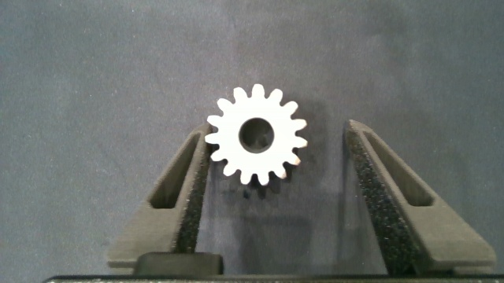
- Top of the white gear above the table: 1.0 inches
